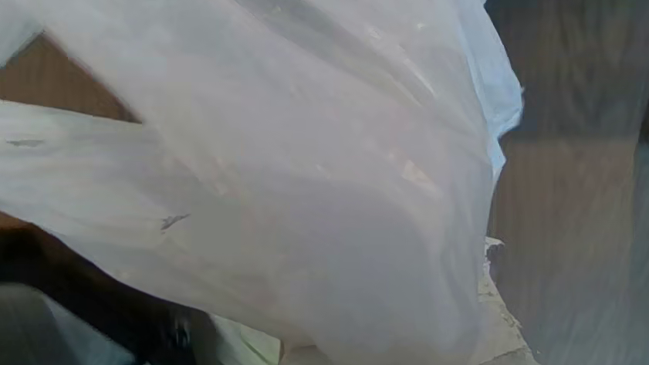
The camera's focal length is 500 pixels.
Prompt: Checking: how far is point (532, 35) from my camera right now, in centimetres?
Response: Its depth is about 78.3 centimetres.

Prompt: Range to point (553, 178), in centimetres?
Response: About 82.6 centimetres.

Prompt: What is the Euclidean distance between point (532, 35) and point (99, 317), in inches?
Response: approx 28.7 inches

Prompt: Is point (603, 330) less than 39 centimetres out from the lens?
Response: no

